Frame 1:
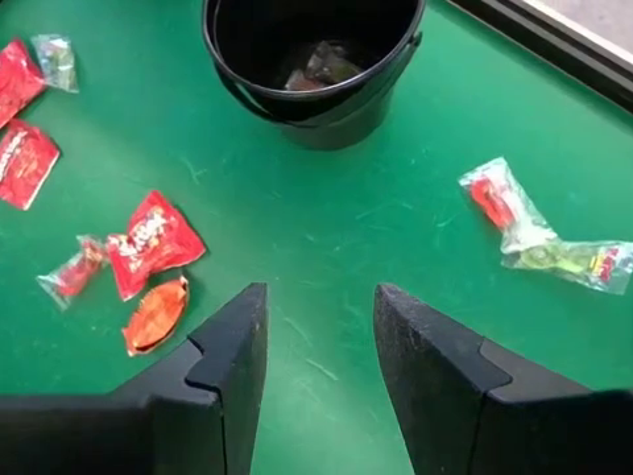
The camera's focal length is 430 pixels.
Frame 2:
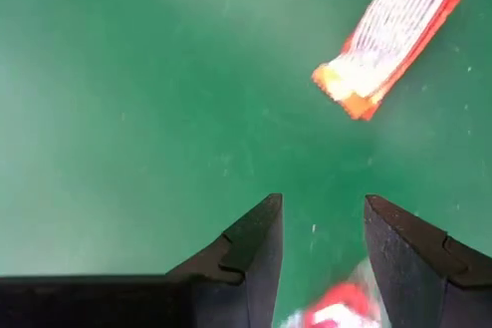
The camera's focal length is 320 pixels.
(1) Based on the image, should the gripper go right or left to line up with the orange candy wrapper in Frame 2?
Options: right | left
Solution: right
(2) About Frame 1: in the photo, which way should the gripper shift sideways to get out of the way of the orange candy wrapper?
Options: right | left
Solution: right
